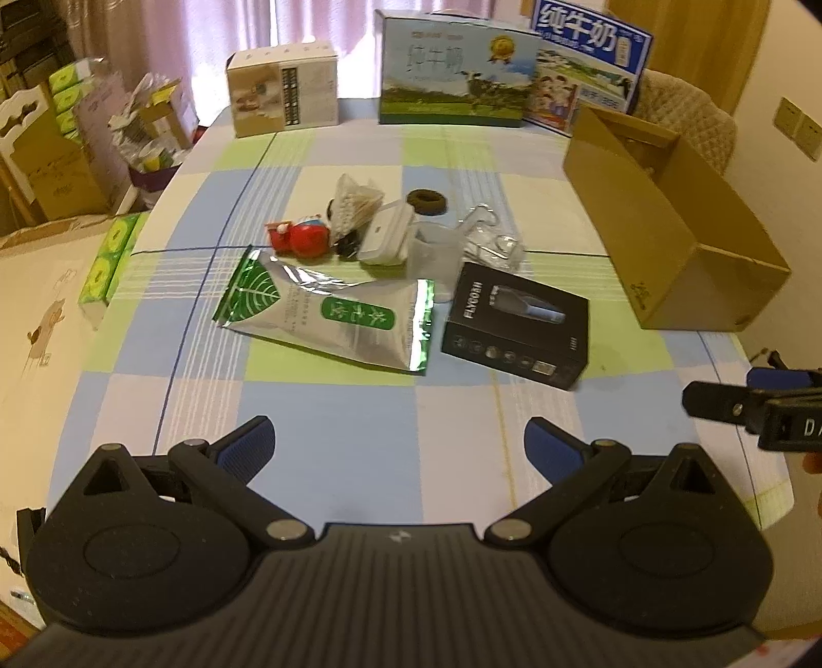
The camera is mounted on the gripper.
Prompt: Quick check: width of the red toy @ <303, 237>?
Response: 38 millimetres

Prompt: Which one is closer up, the red toy @ <303, 237> or the chequered cloth @ <369, 444>?
Response: The chequered cloth

